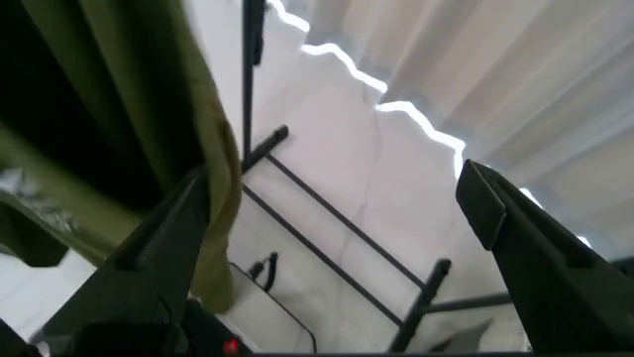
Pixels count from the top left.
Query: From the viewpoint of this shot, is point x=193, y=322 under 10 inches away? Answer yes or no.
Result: no
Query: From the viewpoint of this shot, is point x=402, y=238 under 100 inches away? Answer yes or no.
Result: yes
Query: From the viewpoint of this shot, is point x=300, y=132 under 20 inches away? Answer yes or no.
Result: no
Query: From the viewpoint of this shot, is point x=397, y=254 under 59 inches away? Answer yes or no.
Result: yes
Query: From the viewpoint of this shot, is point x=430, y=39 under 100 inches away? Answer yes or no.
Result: yes
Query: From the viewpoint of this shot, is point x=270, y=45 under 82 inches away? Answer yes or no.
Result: yes
